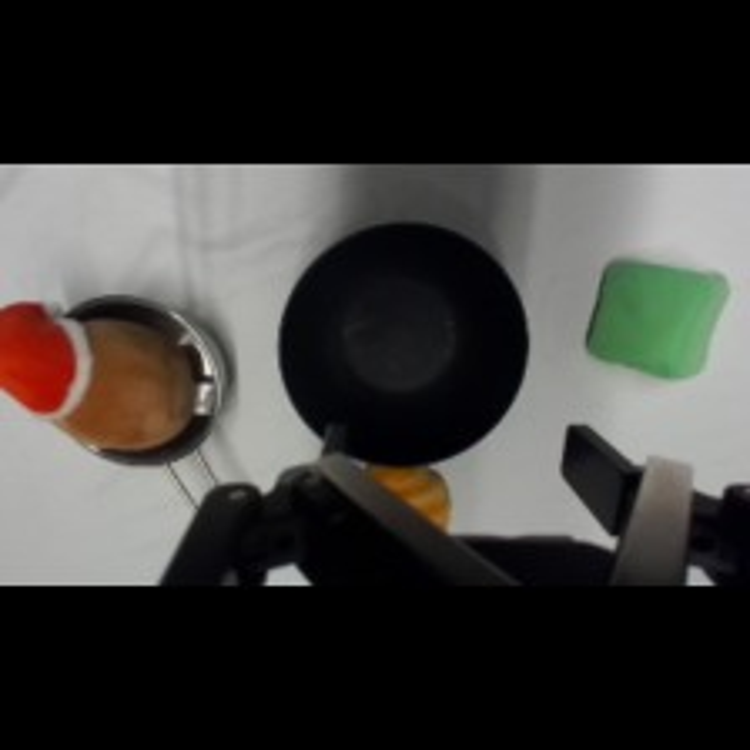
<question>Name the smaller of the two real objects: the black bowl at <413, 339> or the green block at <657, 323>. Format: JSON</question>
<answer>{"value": "green block"}</answer>
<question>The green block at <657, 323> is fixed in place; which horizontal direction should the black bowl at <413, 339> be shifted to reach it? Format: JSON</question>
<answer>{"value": "right"}</answer>
